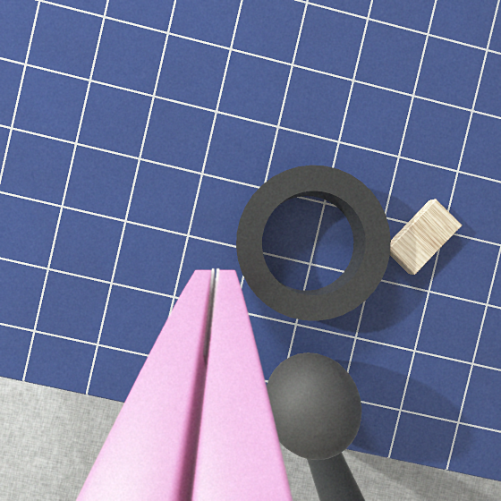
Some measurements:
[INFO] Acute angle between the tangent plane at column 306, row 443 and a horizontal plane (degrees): 24
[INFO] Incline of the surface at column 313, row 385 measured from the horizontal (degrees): 47
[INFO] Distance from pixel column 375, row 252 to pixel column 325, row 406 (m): 0.11
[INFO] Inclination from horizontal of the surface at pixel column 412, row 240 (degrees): 0
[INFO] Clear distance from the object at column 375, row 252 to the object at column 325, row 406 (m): 0.02
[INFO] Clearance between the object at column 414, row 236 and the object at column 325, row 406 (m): 0.09
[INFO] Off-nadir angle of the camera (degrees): 2
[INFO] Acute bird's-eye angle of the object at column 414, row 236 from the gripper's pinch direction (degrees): 47
